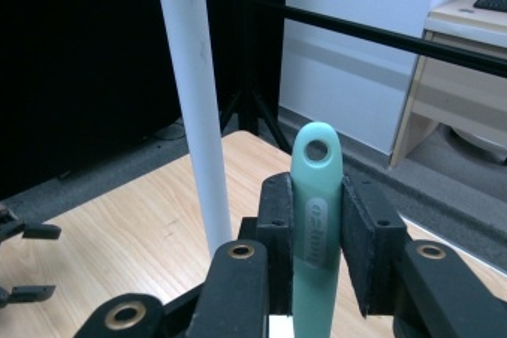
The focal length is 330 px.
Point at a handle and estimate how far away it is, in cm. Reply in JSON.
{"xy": [317, 225], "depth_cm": 10.9}
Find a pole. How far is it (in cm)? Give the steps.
Pixel: (196, 112)
Endpoints: (184, 130), (219, 124)
Size in pixels = √((219 - 184)² + (130 - 124)²) = 36 px
True size ≈ 1.9 cm
Distance from the camera = focal length × true size / size in pixels = 330 × 1.9 / 36 = 17.4 cm
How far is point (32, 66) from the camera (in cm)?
111.3
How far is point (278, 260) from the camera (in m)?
0.078
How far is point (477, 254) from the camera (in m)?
1.273
